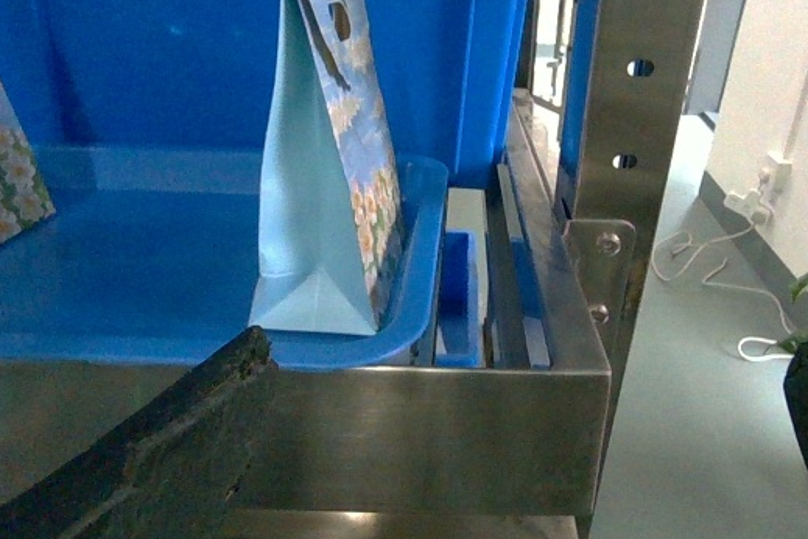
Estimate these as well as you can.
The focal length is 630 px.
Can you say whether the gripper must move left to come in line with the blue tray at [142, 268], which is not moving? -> Yep
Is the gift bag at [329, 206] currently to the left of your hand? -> Yep
